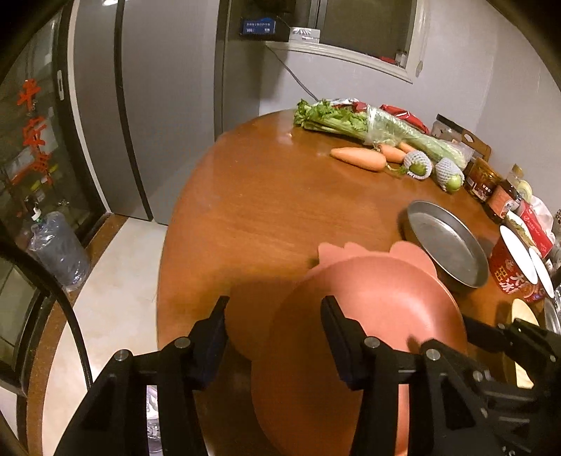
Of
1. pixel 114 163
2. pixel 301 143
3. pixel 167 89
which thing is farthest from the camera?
pixel 114 163

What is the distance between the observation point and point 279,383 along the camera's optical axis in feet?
0.33

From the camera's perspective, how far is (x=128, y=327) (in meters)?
0.75

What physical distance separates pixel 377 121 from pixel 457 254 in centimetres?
28.1

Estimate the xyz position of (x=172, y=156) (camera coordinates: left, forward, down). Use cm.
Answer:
(46.1, 79.8, -38.4)

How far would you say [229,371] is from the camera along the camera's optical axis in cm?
11.1

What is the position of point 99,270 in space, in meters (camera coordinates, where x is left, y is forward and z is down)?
(1.009, 0.896, 0.142)

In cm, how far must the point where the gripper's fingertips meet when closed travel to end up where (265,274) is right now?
3.5

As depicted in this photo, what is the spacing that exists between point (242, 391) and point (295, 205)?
0.582 ft

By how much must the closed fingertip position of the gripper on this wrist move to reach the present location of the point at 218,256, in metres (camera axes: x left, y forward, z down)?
(0.048, 0.036, -0.026)

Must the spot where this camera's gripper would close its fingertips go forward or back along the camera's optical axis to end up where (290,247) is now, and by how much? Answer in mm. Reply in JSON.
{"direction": "forward", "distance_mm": 51}

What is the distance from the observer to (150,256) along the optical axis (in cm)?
101.4

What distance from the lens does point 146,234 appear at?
1.10 m

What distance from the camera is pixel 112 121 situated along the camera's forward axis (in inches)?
26.06

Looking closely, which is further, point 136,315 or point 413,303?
point 136,315

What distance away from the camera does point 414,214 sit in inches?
9.13

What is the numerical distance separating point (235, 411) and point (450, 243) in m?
0.29

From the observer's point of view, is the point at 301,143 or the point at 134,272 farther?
the point at 134,272

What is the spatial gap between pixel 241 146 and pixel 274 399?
12.61 inches

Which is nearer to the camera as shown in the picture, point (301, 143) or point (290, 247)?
point (290, 247)

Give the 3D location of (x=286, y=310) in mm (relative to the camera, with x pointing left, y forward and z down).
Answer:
(-4, 116, 36)

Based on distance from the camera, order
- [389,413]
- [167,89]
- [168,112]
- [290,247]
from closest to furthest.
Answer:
[389,413], [290,247], [167,89], [168,112]

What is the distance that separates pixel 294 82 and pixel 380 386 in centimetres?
140.8

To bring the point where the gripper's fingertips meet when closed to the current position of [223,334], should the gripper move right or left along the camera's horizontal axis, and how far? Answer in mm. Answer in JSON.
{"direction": "left", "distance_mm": 27}

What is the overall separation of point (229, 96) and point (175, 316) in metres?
0.89

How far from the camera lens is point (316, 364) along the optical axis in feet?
0.36

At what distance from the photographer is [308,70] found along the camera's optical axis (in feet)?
3.12
